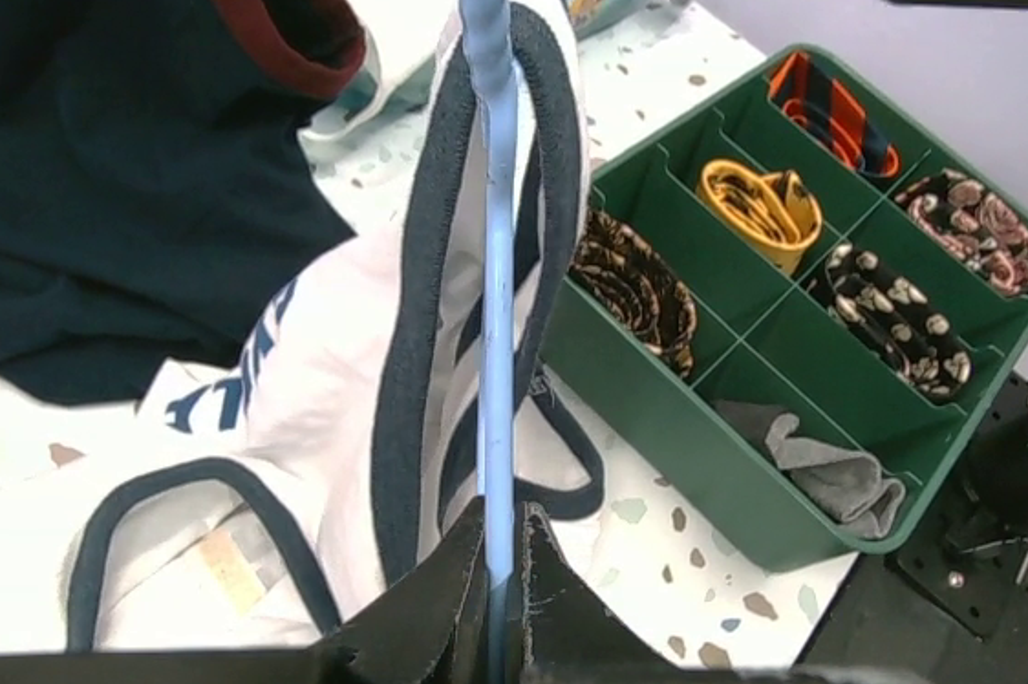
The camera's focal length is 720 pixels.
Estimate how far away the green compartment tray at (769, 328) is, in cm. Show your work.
Physical size ≈ 23.7 cm
Edges: (610, 163), (965, 445)
Size in the image = sqrt((965 - 610)^2 + (445 - 163)^2) = 453 px
Distance from the camera = focal length * physical size / size in the image = 720 * 23.7 / 453 = 37.7 cm
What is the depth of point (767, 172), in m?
0.488
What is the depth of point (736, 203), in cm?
45.0
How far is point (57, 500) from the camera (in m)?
0.269
